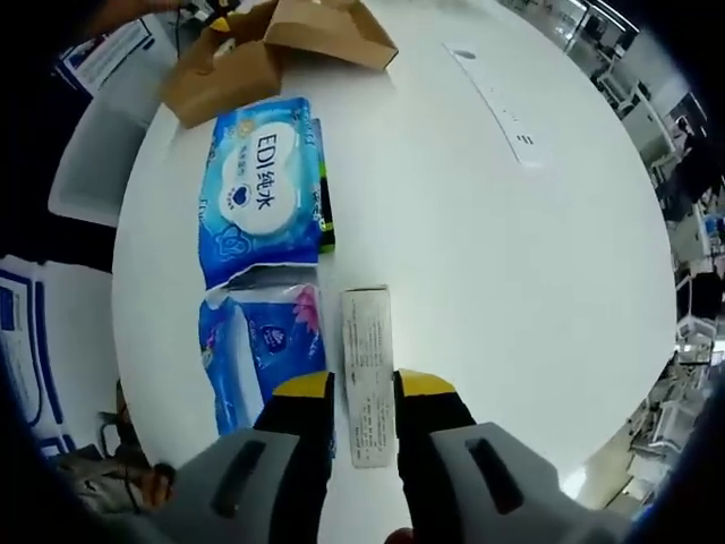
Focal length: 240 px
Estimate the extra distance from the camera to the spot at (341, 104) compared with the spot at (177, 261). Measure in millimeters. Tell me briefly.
I'd say 31 mm.
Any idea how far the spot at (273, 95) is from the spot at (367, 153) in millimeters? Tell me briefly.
That's roughly 168 mm.
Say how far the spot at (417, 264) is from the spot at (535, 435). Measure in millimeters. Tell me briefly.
239 mm
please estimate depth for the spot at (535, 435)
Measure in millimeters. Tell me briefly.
160 mm from the camera.
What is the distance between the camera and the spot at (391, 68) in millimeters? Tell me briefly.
Approximately 247 mm.
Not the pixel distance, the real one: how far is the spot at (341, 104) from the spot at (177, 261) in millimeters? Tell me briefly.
My estimate is 256 mm.
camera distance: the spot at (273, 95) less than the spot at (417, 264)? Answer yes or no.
No.
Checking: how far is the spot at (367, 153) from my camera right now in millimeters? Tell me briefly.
About 217 mm.
